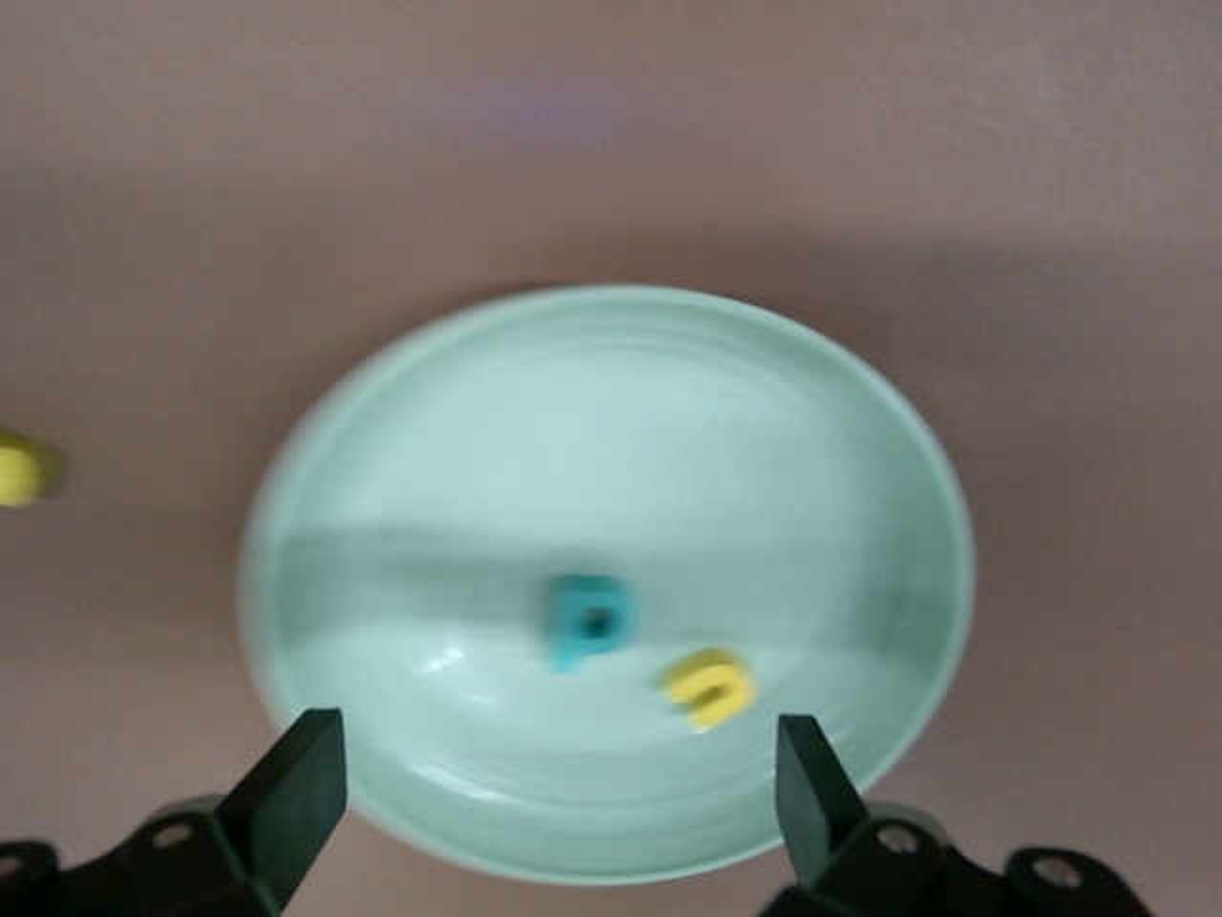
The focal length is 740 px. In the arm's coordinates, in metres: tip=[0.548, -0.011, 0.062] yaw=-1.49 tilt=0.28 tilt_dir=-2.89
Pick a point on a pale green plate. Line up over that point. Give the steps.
Pale green plate: at (680, 444)
Going straight down, the gripper lands at: (566, 585)
Offset right in the image ≈ 0.034 m
Offset up in the image ≈ 0.043 m
Image right, in the arm's axes = (cos(yaw), sin(yaw)) = (cos(-1.49), sin(-1.49)) = (0.081, -0.997)
Image up, in the arm's axes = (-sin(yaw), cos(yaw)) = (0.997, 0.081)
Move = offset right × image right + offset up × image up = 0.034 × (0.081, -0.997) + 0.043 × (0.997, 0.081) = (0.046, -0.030) m
Goal = tip + move = (0.548, -0.011) + (0.046, -0.030) = (0.594, -0.041) m
Distance to move = √(0.046² + (-0.030)²) = 0.055 m
Already lined up (within 0.02 m)? 0.055 ≥ 0.02, so no
